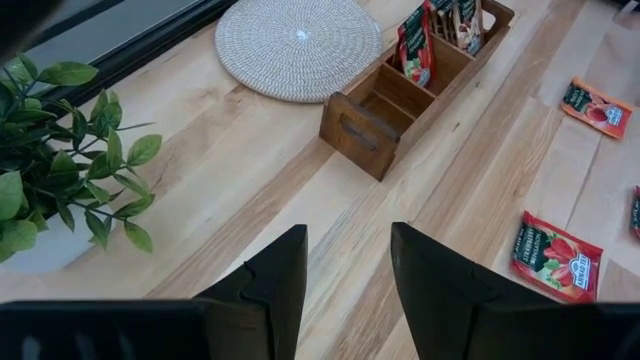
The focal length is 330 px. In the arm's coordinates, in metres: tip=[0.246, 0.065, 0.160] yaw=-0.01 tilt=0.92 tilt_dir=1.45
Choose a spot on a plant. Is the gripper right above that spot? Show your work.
Plant: pixel (47, 179)
Going straight down, the gripper lands at: (305, 322)
Gap right in the image ≈ -0.161 m
Gap up in the image ≈ 0.060 m
Image right, in the arm's axes = (cos(yaw), sin(yaw)) = (cos(-0.01), sin(-0.01)) = (1.000, -0.010)
Image up, in the arm's axes = (-sin(yaw), cos(yaw)) = (0.010, 1.000)
Move = gap right × image right + gap up × image up = -0.161 × (1.000, -0.010) + 0.060 × (0.010, 1.000) = (-0.160, 0.062) m
Goal = tip + move = (0.246, 0.065) + (-0.160, 0.062) = (0.086, 0.127) m
Length of the move = √((-0.160)² + 0.062²) = 0.172 m
Lined up (within 0.02 m)? 0.172 ≥ 0.02, so no
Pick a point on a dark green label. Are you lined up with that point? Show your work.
Dark green label: pixel (576, 96)
Going straight down, the gripper lands at: (305, 322)
Gap right in the image ≈ 0.319 m
Gap up in the image ≈ 0.254 m
Image right, in the arm's axes = (cos(yaw), sin(yaw)) = (cos(-0.01), sin(-0.01)) = (1.000, -0.010)
Image up, in the arm's axes = (-sin(yaw), cos(yaw)) = (0.010, 1.000)
Move = gap right × image right + gap up × image up = 0.319 × (1.000, -0.010) + 0.254 × (0.010, 1.000) = (0.322, 0.251) m
Goal = tip + move = (0.246, 0.065) + (0.322, 0.251) = (0.568, 0.316) m
Length of the move = √(0.322² + 0.251²) = 0.408 m
Lined up (within 0.02 m)? 0.408 ≥ 0.02, so no
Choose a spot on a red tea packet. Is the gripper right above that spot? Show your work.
Red tea packet: pixel (554, 259)
Going straight down, the gripper lands at: (305, 322)
Gap right in the image ≈ 0.220 m
Gap up in the image ≈ 0.053 m
Image right, in the arm's axes = (cos(yaw), sin(yaw)) = (cos(-0.01), sin(-0.01)) = (1.000, -0.010)
Image up, in the arm's axes = (-sin(yaw), cos(yaw)) = (0.010, 1.000)
Move = gap right × image right + gap up × image up = 0.220 × (1.000, -0.010) + 0.053 × (0.010, 1.000) = (0.221, 0.051) m
Goal = tip + move = (0.246, 0.065) + (0.221, 0.051) = (0.467, 0.116) m
Length of the move = √(0.221² + 0.051²) = 0.227 m
Lined up (within 0.02 m)? 0.227 ≥ 0.02, so no
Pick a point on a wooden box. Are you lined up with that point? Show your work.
Wooden box: pixel (387, 101)
Going straight down, the gripper lands at: (305, 322)
Gap right in the image ≈ 0.079 m
Gap up in the image ≈ 0.215 m
Image right, in the arm's axes = (cos(yaw), sin(yaw)) = (cos(-0.01), sin(-0.01)) = (1.000, -0.010)
Image up, in the arm's axes = (-sin(yaw), cos(yaw)) = (0.010, 1.000)
Move = gap right × image right + gap up × image up = 0.079 × (1.000, -0.010) + 0.215 × (0.010, 1.000) = (0.081, 0.214) m
Goal = tip + move = (0.246, 0.065) + (0.081, 0.214) = (0.327, 0.279) m
Length of the move = √(0.081² + 0.214²) = 0.229 m
Lined up (within 0.02 m)? 0.229 ≥ 0.02, so no
